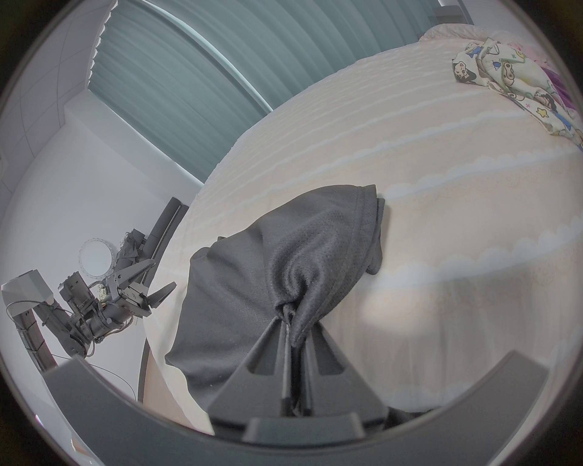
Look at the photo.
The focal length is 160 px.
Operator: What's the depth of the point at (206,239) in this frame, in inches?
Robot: 13.3 inches.
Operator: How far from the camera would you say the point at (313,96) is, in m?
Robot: 0.515 metres.
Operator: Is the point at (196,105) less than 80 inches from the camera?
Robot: Yes.
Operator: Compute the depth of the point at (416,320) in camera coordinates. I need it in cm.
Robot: 6.9 centimetres.
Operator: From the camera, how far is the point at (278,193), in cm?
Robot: 23.9 centimetres.
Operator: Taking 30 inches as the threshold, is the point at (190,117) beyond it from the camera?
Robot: Yes.
